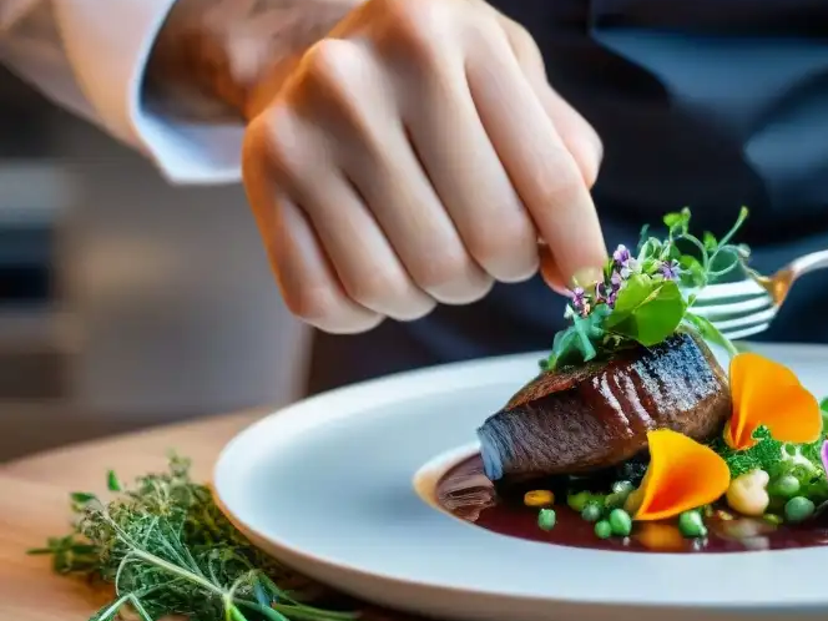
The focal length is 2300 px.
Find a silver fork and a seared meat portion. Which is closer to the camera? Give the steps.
Silver fork: pixel (767, 289), depth ≈ 74.8 cm
Seared meat portion: pixel (604, 410), depth ≈ 64.4 cm
Depths: 64.4 < 74.8
Closer to the camera: seared meat portion
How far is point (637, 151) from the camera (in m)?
0.864
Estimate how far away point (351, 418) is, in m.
0.739
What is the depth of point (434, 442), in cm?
71.1
